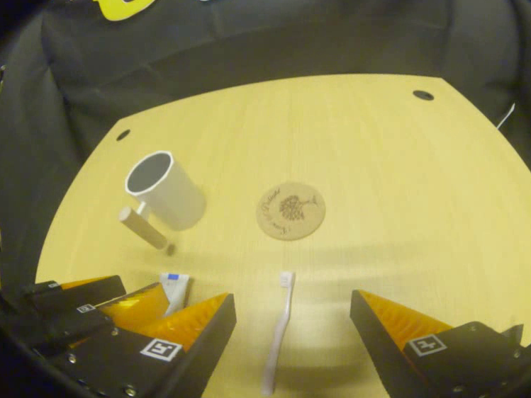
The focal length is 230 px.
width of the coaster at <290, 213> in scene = 10 centimetres
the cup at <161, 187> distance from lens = 24 centimetres
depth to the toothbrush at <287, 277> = 25 centimetres
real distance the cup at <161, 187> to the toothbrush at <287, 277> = 19 centimetres
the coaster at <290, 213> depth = 31 centimetres
